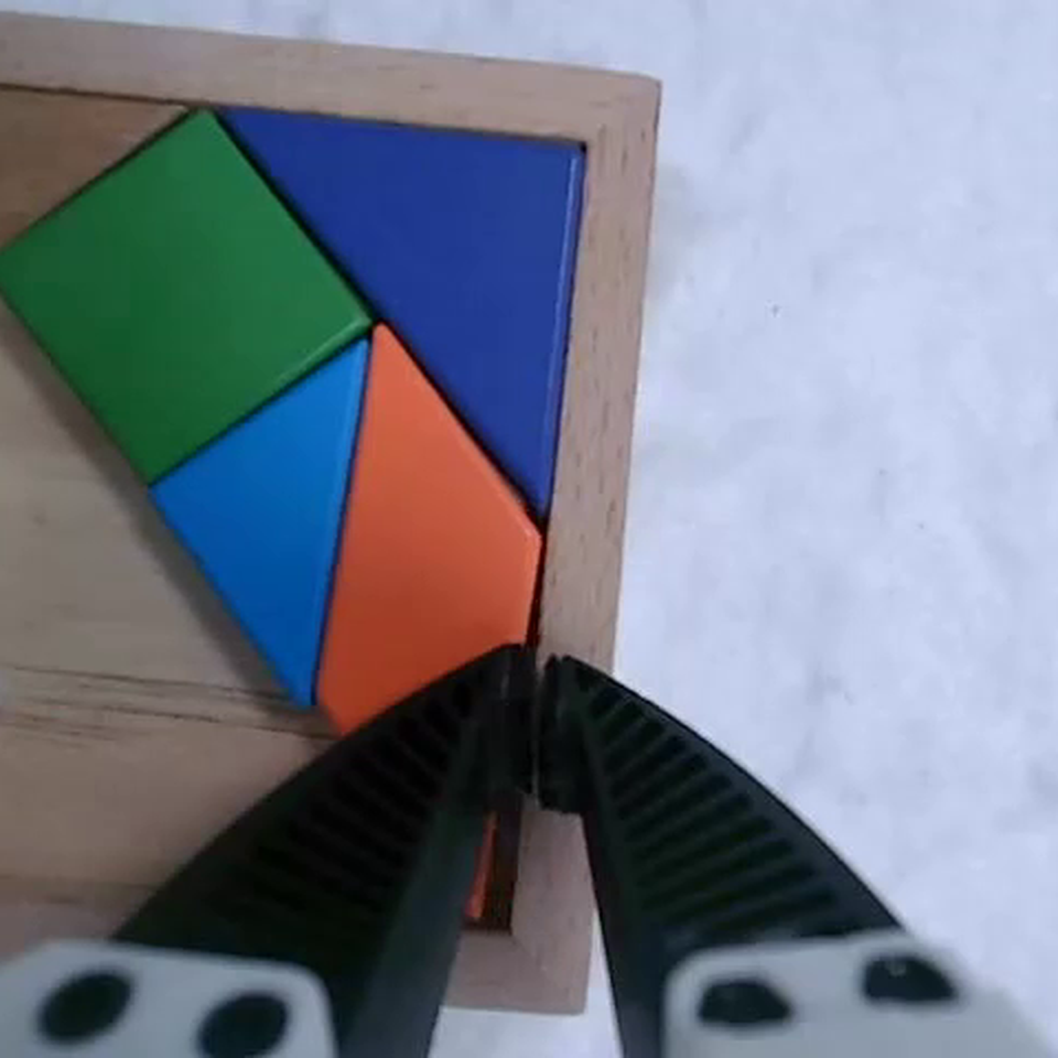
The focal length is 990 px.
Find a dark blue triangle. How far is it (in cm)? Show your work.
Position in the image: (433, 243)
Endpoints: (379, 316), (583, 151)
Size in pixels = √((583 − 379)² + (316 − 151)²) = 262 px
Real size ≈ 3.6 cm
Distance = focal length × real size / size in pixels = 990 × 3.6 / 262 = 13.6 cm
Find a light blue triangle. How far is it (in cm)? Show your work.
Position in the image: (265, 521)
Endpoints: (150, 492), (339, 523)
Size in pixels = √((339 − 150)² + (523 − 492)²) = 192 px
Real size ≈ 2.5 cm
Distance = focal length × real size / size in pixels = 990 × 2.5 / 192 = 12.9 cm
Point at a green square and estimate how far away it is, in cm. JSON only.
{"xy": [181, 287], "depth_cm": 13.3}
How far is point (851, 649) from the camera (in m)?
0.14
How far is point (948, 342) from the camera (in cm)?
14.7
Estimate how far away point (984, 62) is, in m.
0.15
